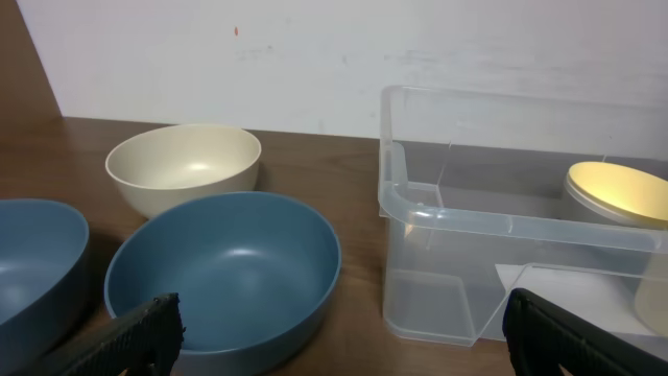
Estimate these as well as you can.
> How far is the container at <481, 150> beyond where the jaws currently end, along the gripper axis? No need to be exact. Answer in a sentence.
Along the gripper's pointing direction, the container at <481, 150> lies ahead of the fingertips by 34cm.
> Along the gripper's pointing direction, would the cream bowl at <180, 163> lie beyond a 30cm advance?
Yes.
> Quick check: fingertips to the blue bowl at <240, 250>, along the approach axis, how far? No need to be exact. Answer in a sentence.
Only counting the approach direction, the blue bowl at <240, 250> is forward of the fingertip plane by 20cm.
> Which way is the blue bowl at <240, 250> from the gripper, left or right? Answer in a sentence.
To line up with the blue bowl at <240, 250>, the gripper must shift left.
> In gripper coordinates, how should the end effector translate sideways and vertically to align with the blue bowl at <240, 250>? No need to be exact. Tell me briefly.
Move the gripper 9cm left and 13cm down.
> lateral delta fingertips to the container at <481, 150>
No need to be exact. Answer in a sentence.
The lateral move that lines the hand up with the container at <481, 150> is 18cm right.
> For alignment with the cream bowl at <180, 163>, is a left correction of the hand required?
Yes.
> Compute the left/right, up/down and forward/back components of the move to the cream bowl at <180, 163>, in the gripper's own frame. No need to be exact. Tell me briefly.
It's 21cm left, 10cm down and 36cm forward.
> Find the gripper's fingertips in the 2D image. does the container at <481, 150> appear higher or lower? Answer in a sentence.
In the 2D image, the container at <481, 150> appears higher than the gripper's fingertips.
